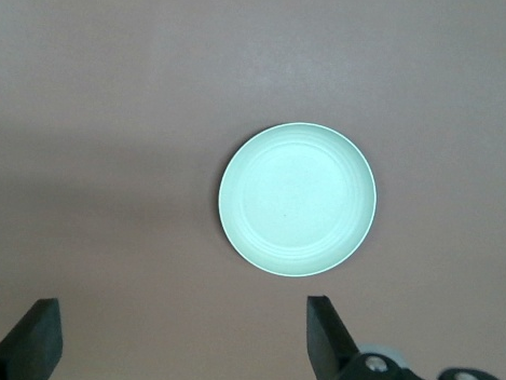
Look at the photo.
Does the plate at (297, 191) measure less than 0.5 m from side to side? yes
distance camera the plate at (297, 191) 60.8 cm
